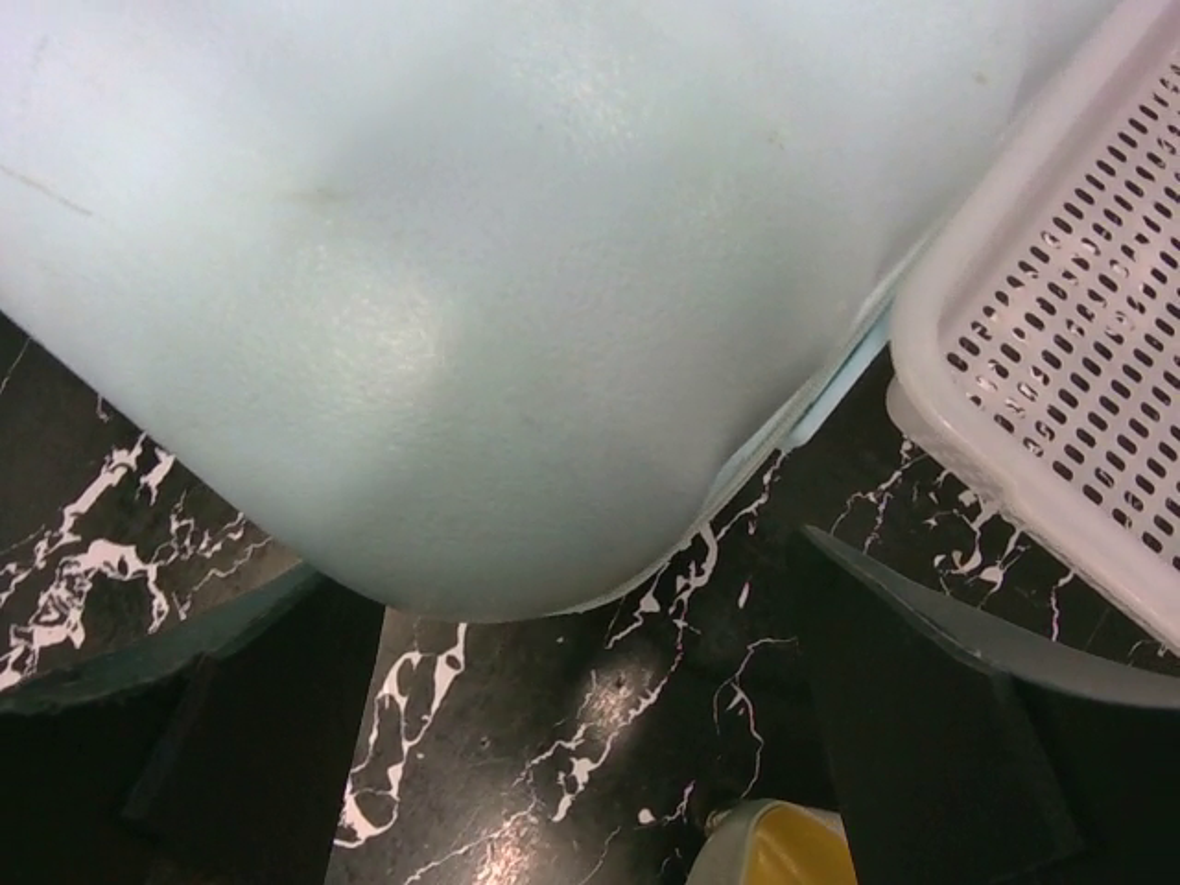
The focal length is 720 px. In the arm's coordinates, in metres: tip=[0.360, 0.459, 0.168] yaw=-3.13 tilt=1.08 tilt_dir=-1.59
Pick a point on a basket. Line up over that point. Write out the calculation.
Basket: at (1038, 308)
Where the gripper would land: (588, 544)
Gap right in the image: about 0.207 m
Gap up in the image: about 0.115 m
Image right, in the arm's axes = (cos(yaw), sin(yaw)) = (cos(-3.13), sin(-3.13)) = (-1.000, -0.012)
Image up, in the arm's axes = (-sin(yaw), cos(yaw)) = (0.012, -1.000)
Move = gap right * image right + gap up * image up = 0.207 * (-1.000, -0.012) + 0.115 * (0.012, -1.000) = (-0.206, -0.117) m
New position = tip + move = (0.360, 0.459) + (-0.206, -0.117) = (0.154, 0.342) m
Length of the move = sqrt((-0.206)^2 + (-0.117)^2) = 0.237 m
Lined up to begin with (within 0.02 m)? 0.237 >= 0.02, so no
